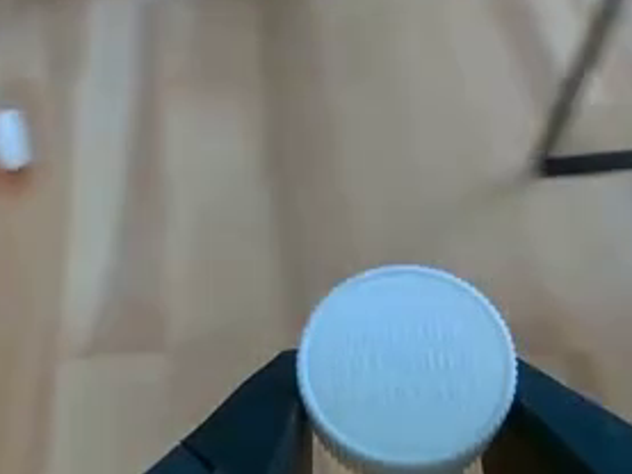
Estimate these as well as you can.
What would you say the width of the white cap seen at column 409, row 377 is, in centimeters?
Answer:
2.7
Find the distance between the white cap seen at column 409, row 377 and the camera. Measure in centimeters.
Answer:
8.8
